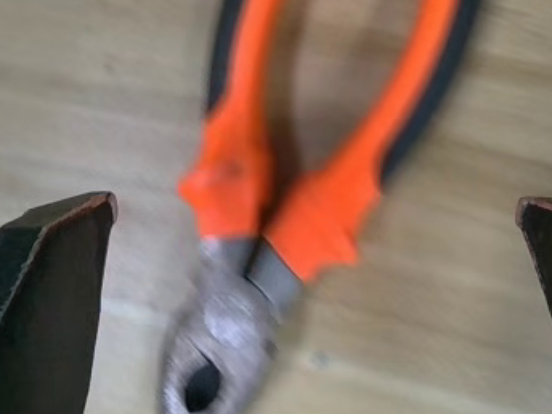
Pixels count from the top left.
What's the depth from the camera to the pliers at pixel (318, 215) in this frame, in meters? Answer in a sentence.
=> The pliers at pixel (318, 215) has a depth from the camera of 0.147 m.
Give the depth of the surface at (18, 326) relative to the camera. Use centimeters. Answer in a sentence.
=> The estimated depth of the surface at (18, 326) from the camera is 6.8 cm.
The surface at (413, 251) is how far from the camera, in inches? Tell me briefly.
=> The surface at (413, 251) sits 6.1 in from the camera.
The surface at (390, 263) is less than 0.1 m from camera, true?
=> No.
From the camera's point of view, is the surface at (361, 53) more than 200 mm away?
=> No.
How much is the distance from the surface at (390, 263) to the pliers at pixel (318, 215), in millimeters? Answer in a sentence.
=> The straight-line distance between the surface at (390, 263) and the pliers at pixel (318, 215) is 24 mm.
